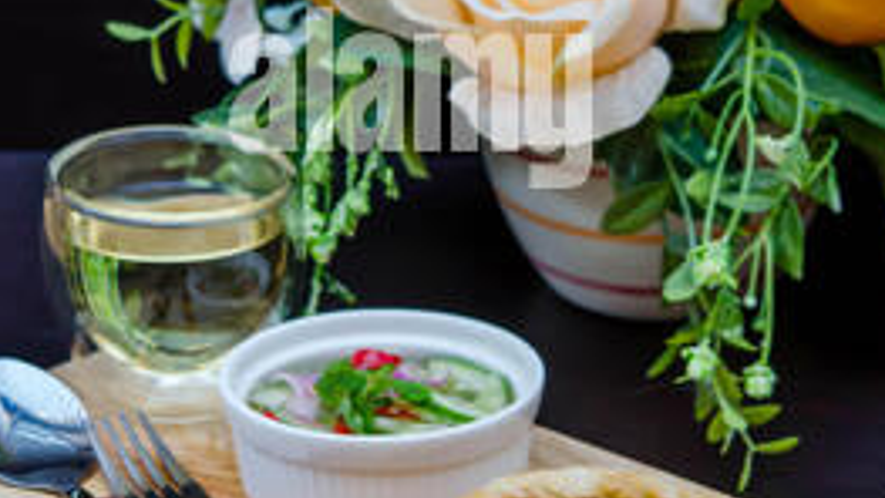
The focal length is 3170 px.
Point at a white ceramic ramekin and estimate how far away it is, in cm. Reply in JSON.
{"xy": [375, 462], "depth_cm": 86.6}
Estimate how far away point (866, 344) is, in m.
1.045
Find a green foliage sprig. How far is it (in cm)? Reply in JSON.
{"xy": [728, 217], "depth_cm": 99.8}
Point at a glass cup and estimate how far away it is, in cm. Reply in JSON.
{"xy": [166, 250], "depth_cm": 95.7}
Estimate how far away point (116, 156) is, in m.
1.028
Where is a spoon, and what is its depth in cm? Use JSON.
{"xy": [62, 462], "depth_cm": 91.4}
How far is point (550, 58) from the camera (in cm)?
95.9
